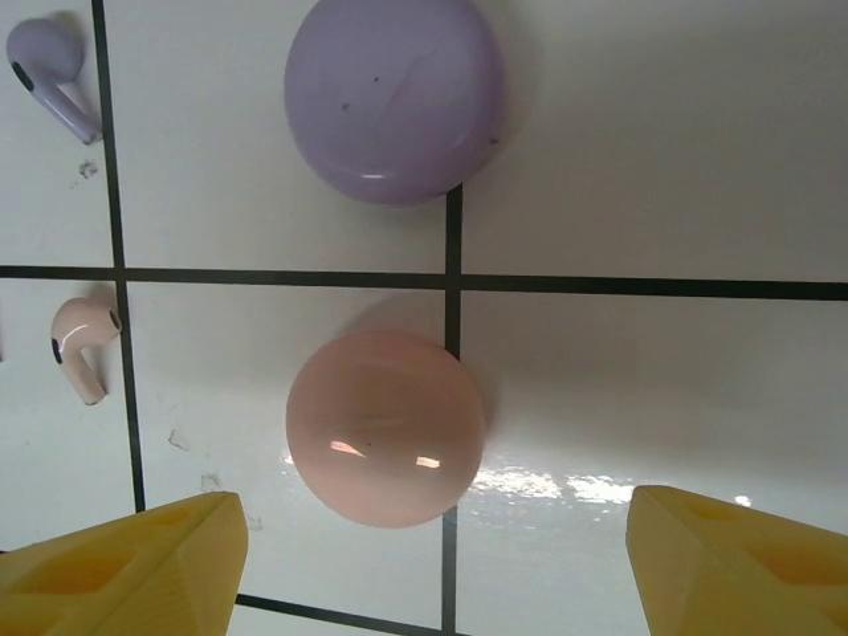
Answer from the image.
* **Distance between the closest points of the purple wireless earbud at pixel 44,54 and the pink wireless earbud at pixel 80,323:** 0.04 meters
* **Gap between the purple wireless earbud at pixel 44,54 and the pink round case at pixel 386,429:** 0.09 meters
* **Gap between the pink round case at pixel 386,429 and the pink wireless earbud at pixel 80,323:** 0.06 meters
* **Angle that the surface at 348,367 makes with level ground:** 35°
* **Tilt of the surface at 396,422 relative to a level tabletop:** 11°
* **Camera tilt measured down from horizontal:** 74°
